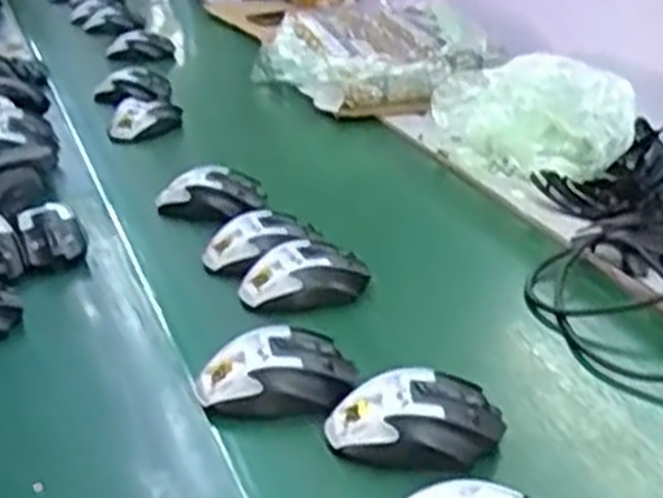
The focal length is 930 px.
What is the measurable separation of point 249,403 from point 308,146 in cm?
72.9

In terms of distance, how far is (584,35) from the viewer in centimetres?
128.1

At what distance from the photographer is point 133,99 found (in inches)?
48.46

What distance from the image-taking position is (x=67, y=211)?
0.893 metres

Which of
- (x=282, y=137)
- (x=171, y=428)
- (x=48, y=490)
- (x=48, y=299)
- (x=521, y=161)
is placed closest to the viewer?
(x=48, y=490)

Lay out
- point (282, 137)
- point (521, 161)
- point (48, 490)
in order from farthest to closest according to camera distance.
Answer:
point (282, 137) → point (521, 161) → point (48, 490)

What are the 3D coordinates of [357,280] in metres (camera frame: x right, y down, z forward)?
(0.023, 0.028, 0.831)

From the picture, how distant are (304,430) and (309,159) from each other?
2.371 feet

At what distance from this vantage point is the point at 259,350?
2.250 ft

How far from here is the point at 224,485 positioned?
596 millimetres

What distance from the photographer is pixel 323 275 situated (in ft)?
2.643

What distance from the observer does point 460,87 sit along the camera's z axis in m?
1.185

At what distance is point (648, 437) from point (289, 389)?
0.815ft

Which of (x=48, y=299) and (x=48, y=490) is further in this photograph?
(x=48, y=299)

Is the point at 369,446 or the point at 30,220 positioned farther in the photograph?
the point at 30,220

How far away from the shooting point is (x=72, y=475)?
607 mm

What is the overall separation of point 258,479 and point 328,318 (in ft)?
0.663

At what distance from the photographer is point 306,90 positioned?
1.323 metres

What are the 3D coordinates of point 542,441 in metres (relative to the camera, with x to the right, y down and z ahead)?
(0.148, 0.134, 0.659)

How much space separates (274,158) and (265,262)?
1.694 ft

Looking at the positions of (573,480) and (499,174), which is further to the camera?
(499,174)

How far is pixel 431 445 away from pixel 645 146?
56.7 centimetres

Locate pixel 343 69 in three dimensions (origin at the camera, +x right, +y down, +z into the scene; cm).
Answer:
(1.5, -23.8, 124.4)
